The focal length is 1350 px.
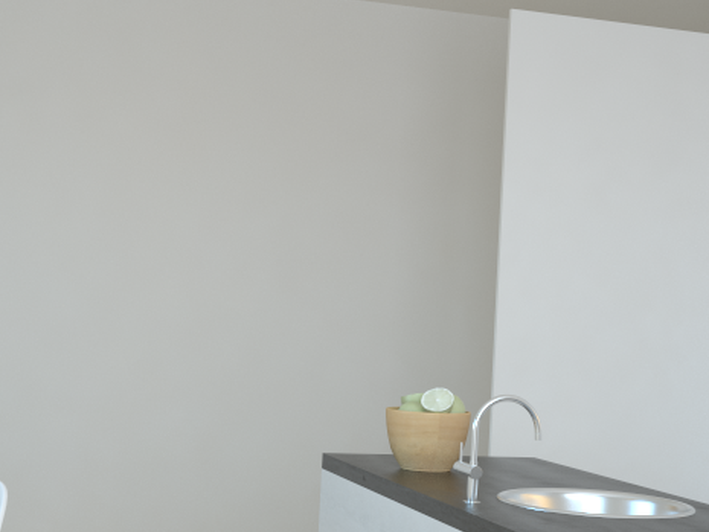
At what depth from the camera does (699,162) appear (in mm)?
4846

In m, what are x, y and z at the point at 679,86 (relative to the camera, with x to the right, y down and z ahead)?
(1.17, -0.65, 4.83)

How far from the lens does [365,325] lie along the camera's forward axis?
5889 mm

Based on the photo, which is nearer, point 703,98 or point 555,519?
point 555,519

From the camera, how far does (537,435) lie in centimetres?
272

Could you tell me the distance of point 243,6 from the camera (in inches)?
227

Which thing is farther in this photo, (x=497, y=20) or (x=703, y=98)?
(x=497, y=20)

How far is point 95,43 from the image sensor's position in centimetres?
558

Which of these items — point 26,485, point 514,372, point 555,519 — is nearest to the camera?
point 555,519

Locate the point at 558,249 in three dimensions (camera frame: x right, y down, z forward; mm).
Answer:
(709, -59, 4676)

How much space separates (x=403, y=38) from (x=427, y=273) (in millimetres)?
1046

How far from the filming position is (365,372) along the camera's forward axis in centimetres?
588

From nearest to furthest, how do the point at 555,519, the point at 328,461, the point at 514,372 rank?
the point at 555,519
the point at 328,461
the point at 514,372

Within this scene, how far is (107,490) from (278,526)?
2.44ft

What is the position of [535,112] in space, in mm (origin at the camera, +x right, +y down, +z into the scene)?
(629, -534, 4666)

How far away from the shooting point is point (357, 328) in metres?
5.88

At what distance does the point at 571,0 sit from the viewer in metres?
5.72

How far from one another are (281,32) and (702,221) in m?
2.03

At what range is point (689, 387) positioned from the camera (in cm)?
481

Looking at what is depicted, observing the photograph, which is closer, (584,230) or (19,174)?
(584,230)

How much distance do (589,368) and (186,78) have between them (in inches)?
84.6

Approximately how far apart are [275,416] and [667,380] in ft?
5.78

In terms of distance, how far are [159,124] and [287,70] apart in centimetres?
61
